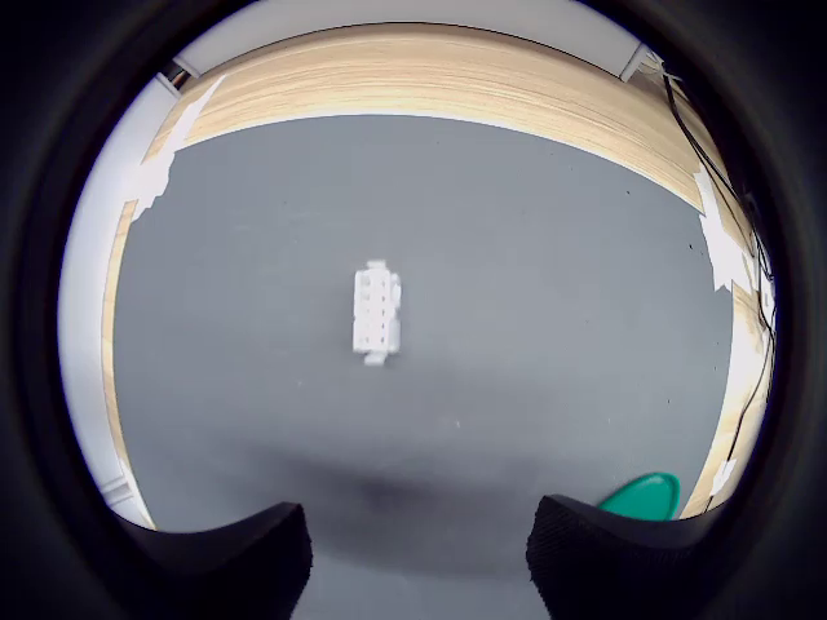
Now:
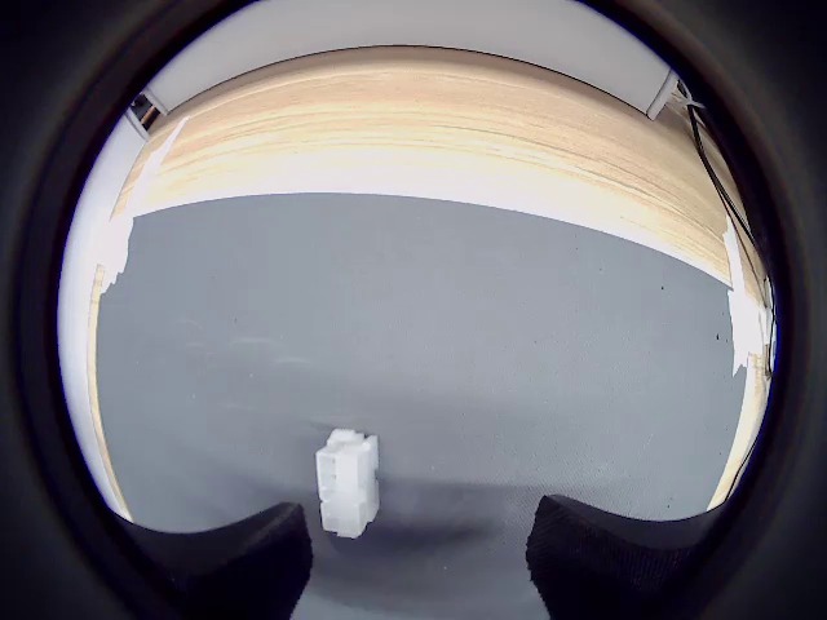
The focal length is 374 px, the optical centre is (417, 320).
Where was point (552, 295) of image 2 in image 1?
[535, 184]
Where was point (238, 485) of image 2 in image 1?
[263, 355]
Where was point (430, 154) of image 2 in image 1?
[440, 92]
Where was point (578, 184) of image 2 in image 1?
[554, 116]
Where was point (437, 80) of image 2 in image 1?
[443, 46]
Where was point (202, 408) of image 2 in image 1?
[237, 286]
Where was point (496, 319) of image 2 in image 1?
[493, 197]
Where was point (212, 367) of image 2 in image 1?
[253, 246]
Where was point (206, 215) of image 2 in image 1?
[252, 137]
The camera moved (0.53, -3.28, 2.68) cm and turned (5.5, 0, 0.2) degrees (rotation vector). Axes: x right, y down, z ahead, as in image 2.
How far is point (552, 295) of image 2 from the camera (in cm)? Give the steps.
Same point in image 1: (535, 184)
Lens distortion: too large to triangulate
Depth ≈ 10.3 cm
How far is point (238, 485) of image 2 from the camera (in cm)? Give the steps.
Same point in image 1: (263, 355)
Lens distortion: too large to triangulate
Depth ≈ 9.8 cm
